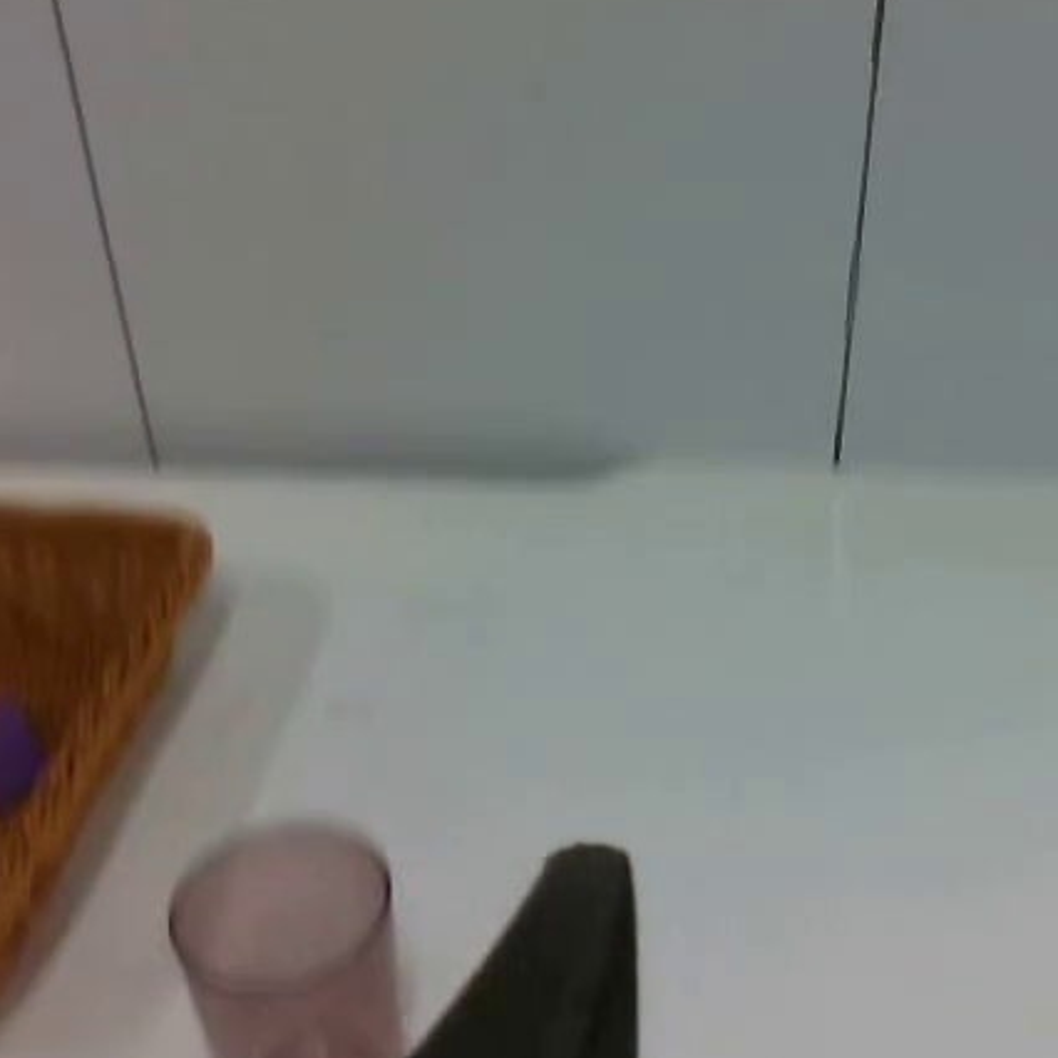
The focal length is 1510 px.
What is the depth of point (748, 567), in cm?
81.3
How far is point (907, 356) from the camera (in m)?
0.85
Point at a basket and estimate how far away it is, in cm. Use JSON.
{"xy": [50, 609], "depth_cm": 72.9}
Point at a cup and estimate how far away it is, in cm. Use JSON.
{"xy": [284, 910], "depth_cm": 52.8}
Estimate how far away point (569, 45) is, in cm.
74.7
